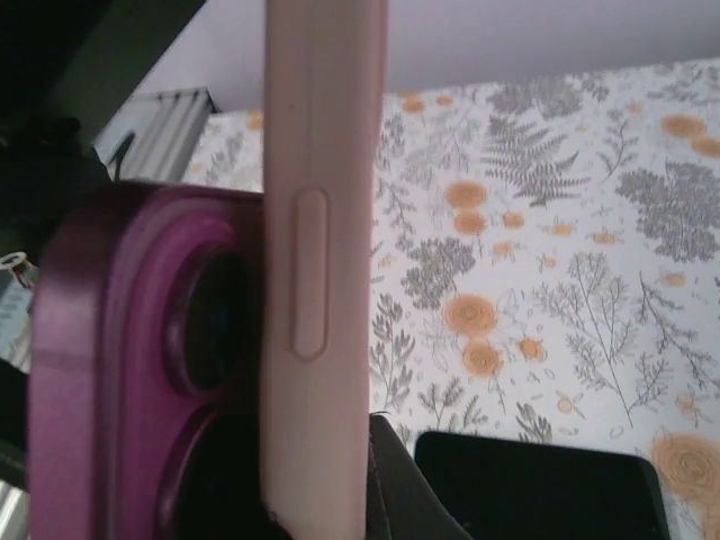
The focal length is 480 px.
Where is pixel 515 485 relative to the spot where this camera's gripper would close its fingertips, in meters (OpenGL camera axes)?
(0.102, -0.101, -0.213)

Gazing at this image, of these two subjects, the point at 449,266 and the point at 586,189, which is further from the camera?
the point at 586,189

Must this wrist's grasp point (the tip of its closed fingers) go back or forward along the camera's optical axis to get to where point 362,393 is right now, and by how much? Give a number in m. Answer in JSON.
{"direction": "back", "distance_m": 0.044}

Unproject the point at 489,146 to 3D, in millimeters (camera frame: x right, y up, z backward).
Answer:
(141, 134, -538)

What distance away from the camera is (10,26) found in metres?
0.07

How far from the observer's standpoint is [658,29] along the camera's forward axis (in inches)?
24.11

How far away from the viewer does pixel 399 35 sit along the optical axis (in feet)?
2.06

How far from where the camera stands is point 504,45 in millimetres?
631

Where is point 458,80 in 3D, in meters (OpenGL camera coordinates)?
(0.132, 0.257, -0.666)

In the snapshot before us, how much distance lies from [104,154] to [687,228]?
666 millimetres

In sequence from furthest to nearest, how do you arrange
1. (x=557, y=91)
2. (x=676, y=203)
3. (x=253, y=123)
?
1. (x=253, y=123)
2. (x=557, y=91)
3. (x=676, y=203)

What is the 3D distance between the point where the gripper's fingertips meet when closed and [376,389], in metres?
0.28

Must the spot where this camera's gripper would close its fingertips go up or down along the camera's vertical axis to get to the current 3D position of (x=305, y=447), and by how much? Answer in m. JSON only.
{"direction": "up", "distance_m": 0.017}

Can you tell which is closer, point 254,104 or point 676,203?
point 676,203

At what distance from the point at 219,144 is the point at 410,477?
2.014 feet

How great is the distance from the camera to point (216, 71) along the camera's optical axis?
2.252 ft

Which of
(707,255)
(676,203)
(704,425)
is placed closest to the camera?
(704,425)

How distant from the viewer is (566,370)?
14.20 inches

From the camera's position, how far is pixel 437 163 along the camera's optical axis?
1.746 feet

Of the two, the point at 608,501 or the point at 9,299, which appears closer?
the point at 608,501

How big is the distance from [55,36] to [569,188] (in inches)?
18.91

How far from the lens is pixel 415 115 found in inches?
23.46

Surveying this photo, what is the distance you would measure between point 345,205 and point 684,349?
396 millimetres

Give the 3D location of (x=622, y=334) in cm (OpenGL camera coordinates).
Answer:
(19.6, -4.9, -37.4)

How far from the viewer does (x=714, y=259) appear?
1.336ft

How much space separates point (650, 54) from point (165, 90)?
0.67 metres

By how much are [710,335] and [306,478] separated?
1.349ft
